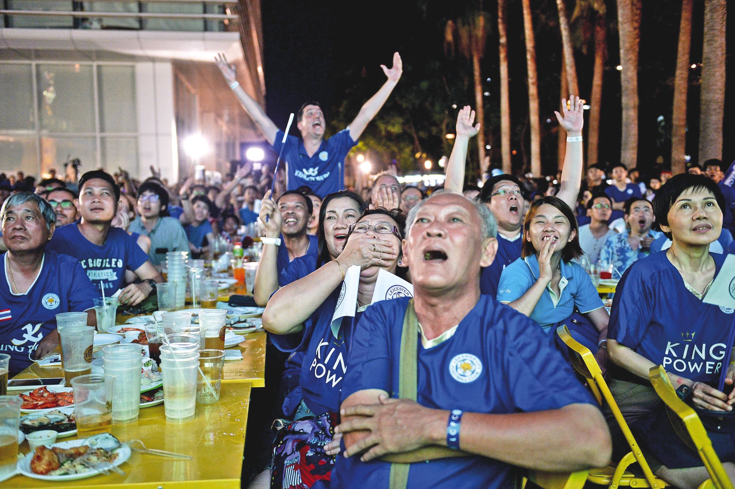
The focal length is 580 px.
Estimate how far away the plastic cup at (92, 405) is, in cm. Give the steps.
Endpoints: (90, 373), (90, 435)
Physical size ≈ 23.5 cm
Size in pixels = 435 - 373 = 62 px
Distance from the camera = focal length * physical size / size in pixels = 580 * 23.5 / 62 = 219.8 cm
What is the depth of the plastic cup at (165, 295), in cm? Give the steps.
Endpoints: (167, 282), (167, 311)
Physical size ≈ 21.7 cm
Size in pixels = 311 - 282 = 29 px
Distance from the camera = focal length * physical size / size in pixels = 580 * 21.7 / 29 = 434.0 cm
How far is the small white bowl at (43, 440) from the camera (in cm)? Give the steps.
Endpoints: (28, 442), (58, 432)
Physical size ≈ 11.6 cm
Size in pixels = sqrt((58 - 28)^2 + (442 - 432)^2) = 32 px
Distance from the camera = focal length * physical size / size in pixels = 580 * 11.6 / 32 = 210.2 cm
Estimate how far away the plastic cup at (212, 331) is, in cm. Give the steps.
Endpoints: (212, 308), (212, 349)
Physical size ≈ 19.8 cm
Size in pixels = 349 - 308 = 41 px
Distance from the camera = focal length * physical size / size in pixels = 580 * 19.8 / 41 = 280.1 cm
